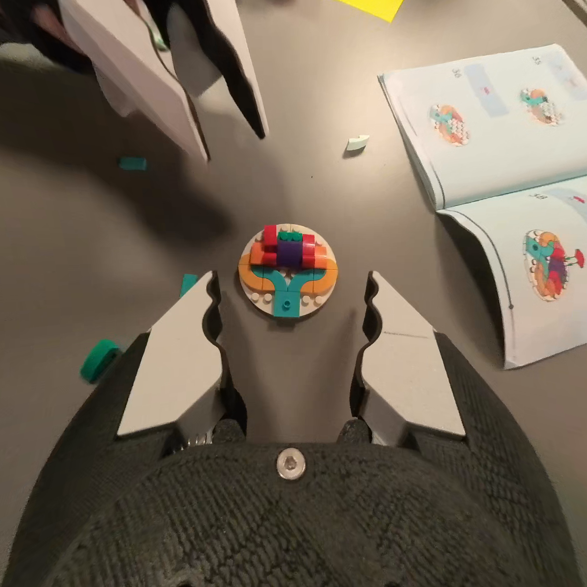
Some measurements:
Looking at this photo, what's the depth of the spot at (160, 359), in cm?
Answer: 8 centimetres
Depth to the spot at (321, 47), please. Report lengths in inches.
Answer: 8 inches
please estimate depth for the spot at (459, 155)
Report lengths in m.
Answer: 0.18 metres
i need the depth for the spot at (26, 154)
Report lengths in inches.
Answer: 7 inches
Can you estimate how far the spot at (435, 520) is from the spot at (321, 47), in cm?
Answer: 29 centimetres
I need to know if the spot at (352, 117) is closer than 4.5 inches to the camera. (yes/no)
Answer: No
